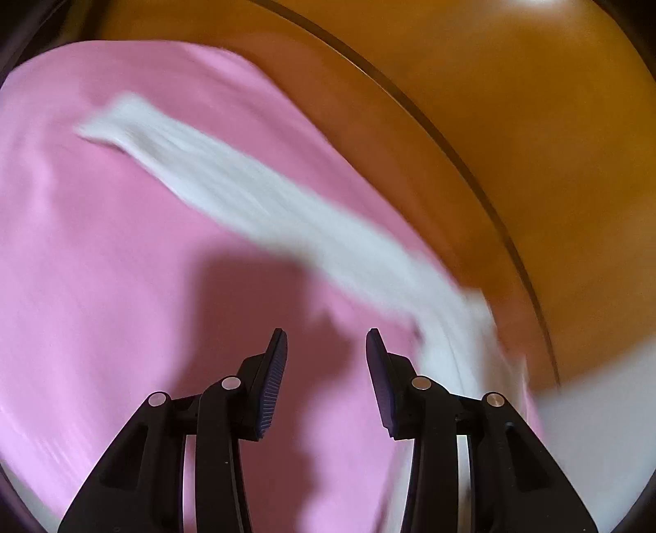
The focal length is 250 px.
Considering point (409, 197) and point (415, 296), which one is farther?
point (409, 197)

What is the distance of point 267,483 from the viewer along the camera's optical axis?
4.30 inches

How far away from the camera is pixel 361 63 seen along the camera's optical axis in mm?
304

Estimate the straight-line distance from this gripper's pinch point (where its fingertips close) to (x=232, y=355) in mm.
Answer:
61

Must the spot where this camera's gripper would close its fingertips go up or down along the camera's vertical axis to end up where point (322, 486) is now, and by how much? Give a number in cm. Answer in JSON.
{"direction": "down", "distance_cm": 11.6}

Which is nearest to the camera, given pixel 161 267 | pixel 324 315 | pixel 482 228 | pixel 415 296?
pixel 161 267

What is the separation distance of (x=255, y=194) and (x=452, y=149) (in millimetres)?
351

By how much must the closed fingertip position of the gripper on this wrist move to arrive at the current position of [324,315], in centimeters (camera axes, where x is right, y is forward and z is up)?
(-0.3, 7.4, -0.1)

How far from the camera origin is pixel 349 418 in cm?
17.3

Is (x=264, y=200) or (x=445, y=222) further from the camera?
(x=445, y=222)

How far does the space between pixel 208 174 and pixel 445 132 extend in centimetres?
37.1

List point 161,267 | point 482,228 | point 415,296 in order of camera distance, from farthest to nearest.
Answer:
point 482,228 > point 415,296 > point 161,267

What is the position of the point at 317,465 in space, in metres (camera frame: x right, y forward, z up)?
(-0.008, 0.136, -0.134)

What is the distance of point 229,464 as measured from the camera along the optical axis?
0.05 meters

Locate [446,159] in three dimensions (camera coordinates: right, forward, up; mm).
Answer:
(208, 382, 197)

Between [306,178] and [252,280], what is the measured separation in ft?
0.51

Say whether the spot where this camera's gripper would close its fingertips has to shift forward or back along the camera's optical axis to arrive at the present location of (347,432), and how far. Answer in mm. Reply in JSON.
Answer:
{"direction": "forward", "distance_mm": 34}

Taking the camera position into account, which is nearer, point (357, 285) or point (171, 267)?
point (171, 267)

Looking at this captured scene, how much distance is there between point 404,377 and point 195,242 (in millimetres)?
149

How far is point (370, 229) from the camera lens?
0.32 meters

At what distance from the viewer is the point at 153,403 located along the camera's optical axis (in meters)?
0.07

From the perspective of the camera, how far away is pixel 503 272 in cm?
49.3

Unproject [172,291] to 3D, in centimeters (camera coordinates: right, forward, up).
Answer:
(-9.3, 13.0, -1.2)

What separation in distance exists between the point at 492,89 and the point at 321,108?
0.974ft

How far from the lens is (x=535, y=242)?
40.8 cm

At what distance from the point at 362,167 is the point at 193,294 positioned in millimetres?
395

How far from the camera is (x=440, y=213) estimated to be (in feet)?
1.50
